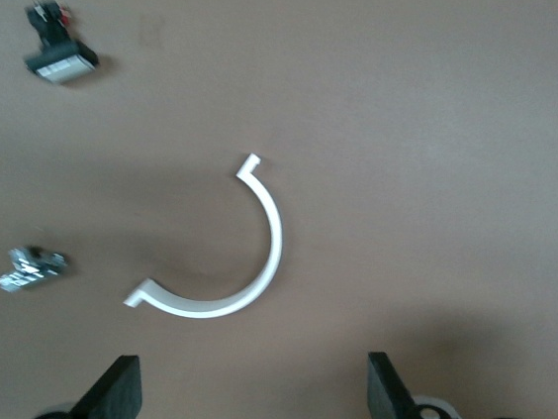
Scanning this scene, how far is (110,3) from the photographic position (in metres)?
0.350

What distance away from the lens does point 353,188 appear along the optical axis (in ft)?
1.254

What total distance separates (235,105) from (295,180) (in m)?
0.092

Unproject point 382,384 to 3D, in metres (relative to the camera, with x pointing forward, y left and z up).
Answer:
(0.123, -0.034, -0.057)

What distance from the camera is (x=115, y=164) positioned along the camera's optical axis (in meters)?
0.374

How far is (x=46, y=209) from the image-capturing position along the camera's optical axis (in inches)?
14.97

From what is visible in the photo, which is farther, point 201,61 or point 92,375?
point 92,375

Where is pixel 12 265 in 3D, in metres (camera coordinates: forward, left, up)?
(0.389, 0.273, -0.058)

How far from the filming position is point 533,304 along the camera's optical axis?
0.405m

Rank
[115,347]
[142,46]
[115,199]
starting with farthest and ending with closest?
[115,347]
[115,199]
[142,46]

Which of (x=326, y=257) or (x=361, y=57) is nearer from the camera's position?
(x=361, y=57)

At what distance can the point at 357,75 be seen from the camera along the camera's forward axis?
0.365 m

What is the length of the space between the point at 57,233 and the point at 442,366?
43.1 centimetres

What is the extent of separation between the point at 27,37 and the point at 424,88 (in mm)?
374

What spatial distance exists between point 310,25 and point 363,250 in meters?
0.223

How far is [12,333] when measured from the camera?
1.315 feet

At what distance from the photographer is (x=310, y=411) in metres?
0.422

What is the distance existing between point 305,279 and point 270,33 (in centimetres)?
24.2

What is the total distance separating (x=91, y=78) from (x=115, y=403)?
32.4 cm

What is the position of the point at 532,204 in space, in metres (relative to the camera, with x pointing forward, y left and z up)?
(0.387, -0.259, 0.005)

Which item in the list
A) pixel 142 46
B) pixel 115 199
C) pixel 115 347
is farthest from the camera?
pixel 115 347

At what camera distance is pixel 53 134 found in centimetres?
36.8

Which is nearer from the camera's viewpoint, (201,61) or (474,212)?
(201,61)
